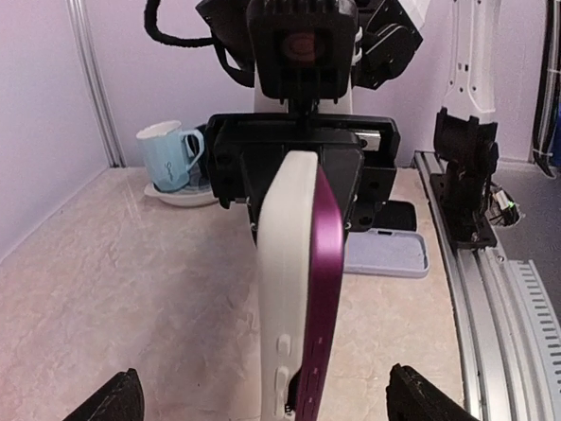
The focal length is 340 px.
**Question:** Moving left or right — which one takes the gripper away from the purple phone seen at column 326, row 309?
**Answer:** Left.

**Question:** Is the cream phone case seen at column 282, row 281 within 2 cm of the gripper's fingertips, taking the shortest straight path? Answer yes or no.
**Answer:** No.

